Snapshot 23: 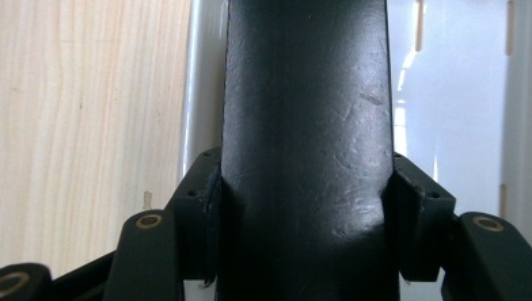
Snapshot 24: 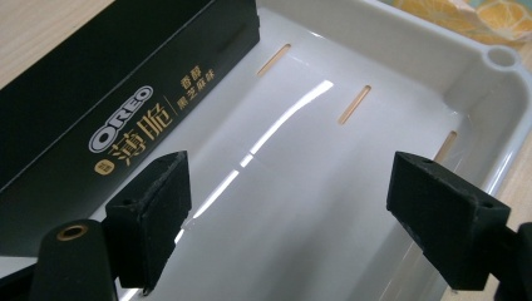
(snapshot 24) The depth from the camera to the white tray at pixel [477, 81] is 141 mm.
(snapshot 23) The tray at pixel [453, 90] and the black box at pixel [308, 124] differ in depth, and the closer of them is the black box.
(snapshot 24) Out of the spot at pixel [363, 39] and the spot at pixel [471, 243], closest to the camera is the spot at pixel [471, 243].
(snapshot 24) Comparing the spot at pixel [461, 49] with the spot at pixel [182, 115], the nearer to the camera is the spot at pixel [461, 49].
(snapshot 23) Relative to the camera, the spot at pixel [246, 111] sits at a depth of 87 mm.
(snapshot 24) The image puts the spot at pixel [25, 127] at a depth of 120 mm.
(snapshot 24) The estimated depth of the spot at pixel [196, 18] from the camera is 140 mm.
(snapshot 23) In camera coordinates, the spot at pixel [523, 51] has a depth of 176 mm.
